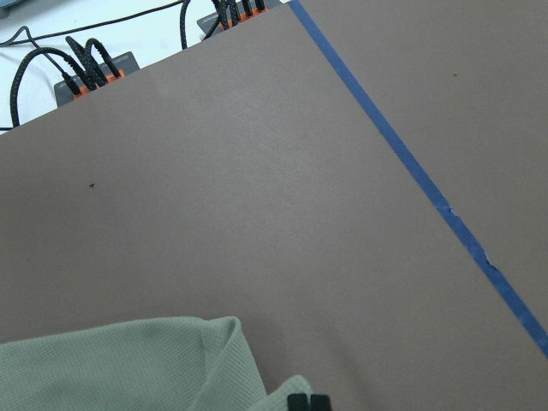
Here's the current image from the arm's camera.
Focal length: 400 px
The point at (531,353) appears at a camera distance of 0.244 m.
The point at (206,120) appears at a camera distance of 0.313 m.
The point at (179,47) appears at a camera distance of 0.458 m.
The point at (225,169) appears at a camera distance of 0.297 m.
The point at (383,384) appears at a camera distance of 0.242 m.
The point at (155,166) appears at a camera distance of 0.300 m.
